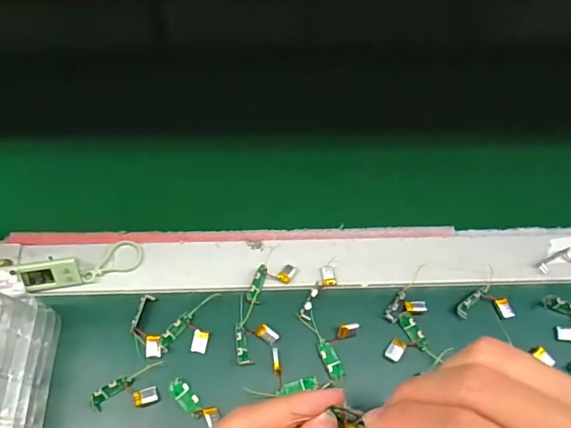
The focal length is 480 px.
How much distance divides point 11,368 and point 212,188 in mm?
817

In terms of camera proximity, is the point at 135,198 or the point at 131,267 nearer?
the point at 131,267

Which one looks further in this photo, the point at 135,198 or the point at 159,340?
the point at 135,198

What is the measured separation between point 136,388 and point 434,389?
0.701ft

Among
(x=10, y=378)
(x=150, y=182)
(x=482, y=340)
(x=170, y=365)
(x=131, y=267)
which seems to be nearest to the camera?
(x=482, y=340)

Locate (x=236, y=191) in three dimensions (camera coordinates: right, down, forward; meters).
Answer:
(-0.113, -0.051, 1.112)

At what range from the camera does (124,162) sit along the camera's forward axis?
40.67 inches

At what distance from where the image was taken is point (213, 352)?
335mm

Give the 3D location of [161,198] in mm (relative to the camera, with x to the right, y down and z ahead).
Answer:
(-275, -34, 1060)

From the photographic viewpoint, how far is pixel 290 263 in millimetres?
366

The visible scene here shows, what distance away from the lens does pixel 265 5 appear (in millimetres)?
977

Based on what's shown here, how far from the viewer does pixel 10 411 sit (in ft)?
0.94

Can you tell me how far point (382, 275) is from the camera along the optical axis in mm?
367

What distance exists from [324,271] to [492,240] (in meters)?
0.14

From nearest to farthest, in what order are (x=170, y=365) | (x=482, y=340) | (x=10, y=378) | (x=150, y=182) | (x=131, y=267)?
(x=482, y=340) → (x=10, y=378) → (x=170, y=365) → (x=131, y=267) → (x=150, y=182)

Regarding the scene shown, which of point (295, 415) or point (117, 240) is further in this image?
point (117, 240)

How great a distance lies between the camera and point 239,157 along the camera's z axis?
3.564 ft

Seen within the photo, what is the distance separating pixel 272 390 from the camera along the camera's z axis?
1.078ft

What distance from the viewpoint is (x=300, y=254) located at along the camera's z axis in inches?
14.56

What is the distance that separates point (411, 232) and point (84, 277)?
0.25 m

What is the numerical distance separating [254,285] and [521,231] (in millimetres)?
218

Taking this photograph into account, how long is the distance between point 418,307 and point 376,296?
0.03 meters

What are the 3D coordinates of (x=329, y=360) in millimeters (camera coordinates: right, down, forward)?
(30, 101, 331)
